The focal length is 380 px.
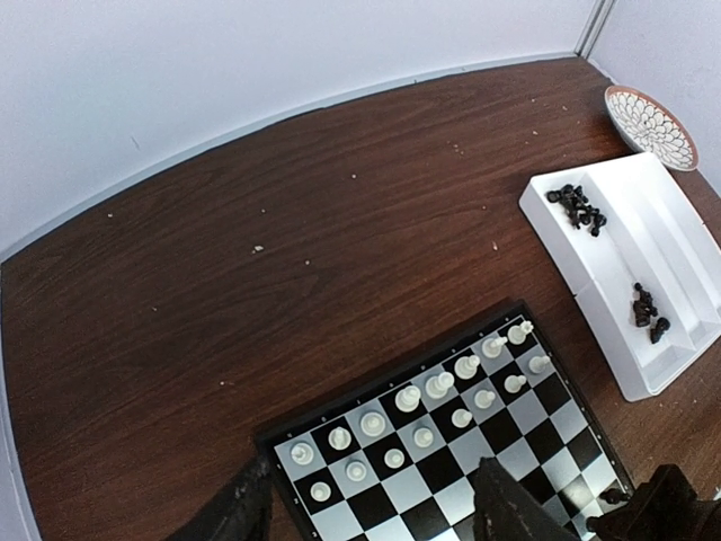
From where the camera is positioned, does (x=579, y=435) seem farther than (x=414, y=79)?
No

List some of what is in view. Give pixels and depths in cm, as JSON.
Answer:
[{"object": "dark wood-grain table", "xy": [282, 282], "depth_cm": 36.5}, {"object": "matt white plastic tray", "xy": [665, 241], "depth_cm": 39.7}]

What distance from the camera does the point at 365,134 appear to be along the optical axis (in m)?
0.460

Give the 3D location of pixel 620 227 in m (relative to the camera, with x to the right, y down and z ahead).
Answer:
(0.303, -0.066, 0.389)

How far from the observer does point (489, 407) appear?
0.306 metres

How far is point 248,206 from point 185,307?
0.430 ft

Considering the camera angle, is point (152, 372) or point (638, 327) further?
point (638, 327)

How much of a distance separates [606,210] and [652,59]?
471 mm

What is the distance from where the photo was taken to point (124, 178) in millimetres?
427

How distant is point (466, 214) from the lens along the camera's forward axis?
1.353ft

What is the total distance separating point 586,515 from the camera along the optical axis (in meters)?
0.262

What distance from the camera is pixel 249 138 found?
0.450 metres

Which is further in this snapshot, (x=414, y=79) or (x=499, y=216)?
(x=414, y=79)

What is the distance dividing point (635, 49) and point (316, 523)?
3.099 ft

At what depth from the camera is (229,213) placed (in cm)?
39.8

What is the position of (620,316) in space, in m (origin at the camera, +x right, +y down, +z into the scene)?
(0.282, 0.039, 0.364)

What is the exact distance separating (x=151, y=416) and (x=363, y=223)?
0.951 feet

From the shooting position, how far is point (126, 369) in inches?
12.43
